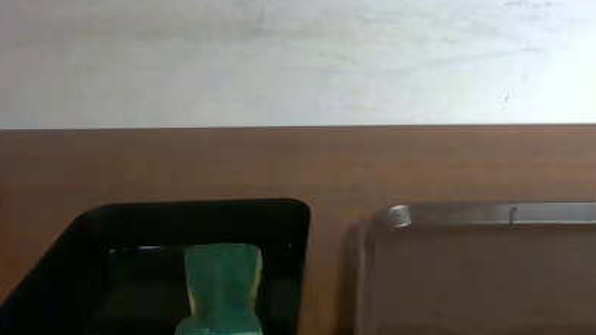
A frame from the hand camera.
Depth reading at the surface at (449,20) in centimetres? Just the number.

55.4

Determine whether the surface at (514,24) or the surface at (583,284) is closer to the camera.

surface at (583,284)

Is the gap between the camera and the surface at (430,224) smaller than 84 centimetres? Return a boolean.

True

